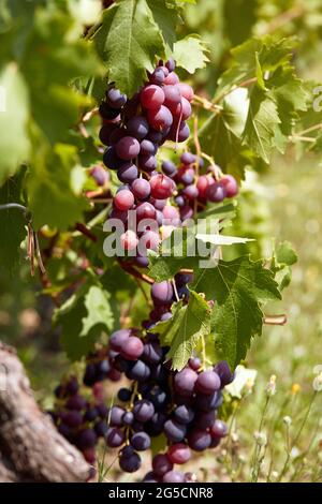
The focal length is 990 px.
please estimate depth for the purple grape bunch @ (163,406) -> approximately 91.2cm
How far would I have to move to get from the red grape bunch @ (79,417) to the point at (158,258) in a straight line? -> approximately 26.6cm
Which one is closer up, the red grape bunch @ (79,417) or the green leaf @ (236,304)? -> the green leaf
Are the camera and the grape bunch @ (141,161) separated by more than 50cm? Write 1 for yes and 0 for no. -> 1
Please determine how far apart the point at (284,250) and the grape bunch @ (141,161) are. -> approximately 17.2cm
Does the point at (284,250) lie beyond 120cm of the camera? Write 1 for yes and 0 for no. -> 0
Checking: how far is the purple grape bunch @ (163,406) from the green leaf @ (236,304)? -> approximately 13.4cm
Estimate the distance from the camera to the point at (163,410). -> approximately 91.4cm
